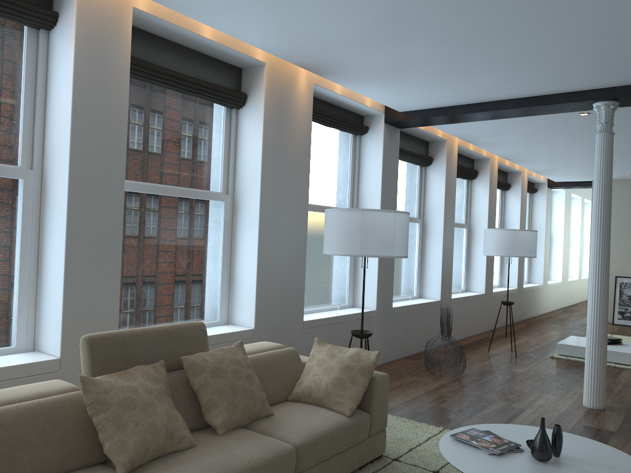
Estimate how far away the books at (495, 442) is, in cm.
298.0
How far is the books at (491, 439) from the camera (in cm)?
297.2
